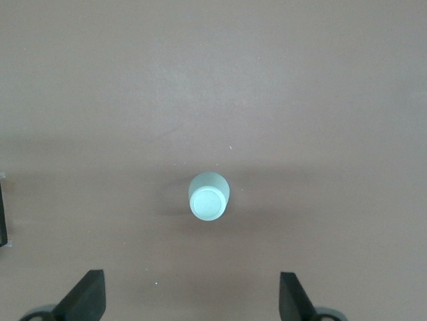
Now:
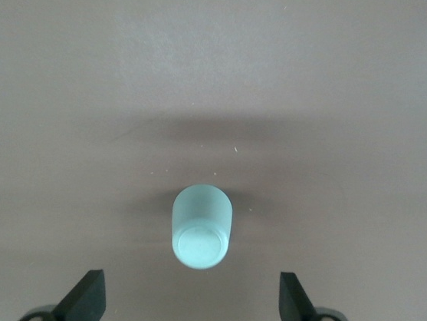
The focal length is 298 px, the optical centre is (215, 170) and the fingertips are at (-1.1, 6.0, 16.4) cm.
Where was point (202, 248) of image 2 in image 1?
[209, 205]
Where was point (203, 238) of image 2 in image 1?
[210, 198]
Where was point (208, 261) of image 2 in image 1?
[213, 214]
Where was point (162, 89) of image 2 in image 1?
[182, 109]
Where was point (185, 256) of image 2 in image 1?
[197, 210]
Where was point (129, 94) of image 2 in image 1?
[161, 112]
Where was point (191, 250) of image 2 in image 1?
[201, 206]
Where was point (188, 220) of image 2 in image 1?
[201, 187]
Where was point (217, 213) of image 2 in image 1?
[219, 185]
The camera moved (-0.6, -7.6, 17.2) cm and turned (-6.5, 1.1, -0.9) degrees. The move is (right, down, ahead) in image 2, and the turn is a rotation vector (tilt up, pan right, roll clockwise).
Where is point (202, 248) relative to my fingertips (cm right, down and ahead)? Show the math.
In image 1: (209, 205)
Lens distortion: small
With the camera's turn undone = (209, 205) rotated by (6.5, -1.1, 0.9) degrees = (203, 171)
Shift in y = 171 − 248 = -77 px
Pixels from centre = 171 − 170 = 1 px
Depth = (focal length × move down − pixels from centre × move ahead) / shift = (298 × (-7.6) − 1 × 17.2) / (-77) = (-2264.8 − 17.2) / (-77) = -2282 / (-77) = 29.6 cm
Right of the camera = (x − centre x) × depth / focal length = (202 − 215) × 29.6 / 298 = -1.3 cm
Down from the camera = (y − centre y) × depth / focal length = (248 − 170) × 29.6 / 298 = 7.7 cm
From the fingertips = (right, down, depth) − fingertips = (-1.3, 7.7, 29.6) − (-1.1, 6.0, 16.4) = (-0.2, 1.7, 13.2) cm
Is that point where the fingertips would close? no
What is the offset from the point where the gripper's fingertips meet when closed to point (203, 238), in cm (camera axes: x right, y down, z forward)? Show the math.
In image 1: (210, 198)
Lens distortion: small
With the camera's turn undone = (210, 198) rotated by (6.5, -1.1, 0.9) degrees = (204, 164)
Shift in y = 164 − 238 = -74 px
Pixels from centre = 164 − 170 = -6 px
Depth = (focal length × move down − pixels from centre × move ahead) / shift = (298 × (-7.6) − (-6) × 17.2) / (-74) = (-2264.8 − (-103.2)) / (-74) = -2161.6 / (-74) = 29.2 cm
Right of the camera = (x − centre x) × depth / focal length = (203 − 215) × 29.2 / 298 = -1.2 cm
Down from the camera = (y − centre y) × depth / focal length = (238 − 170) × 29.2 / 298 = 6.7 cm
From the fingertips = (right, down, depth) − fingertips = (-1.2, 6.7, 29.2) − (-1.1, 6.0, 16.4) = (-0.1, 0.7, 12.8) cm
Is that point where the fingertips would close? no
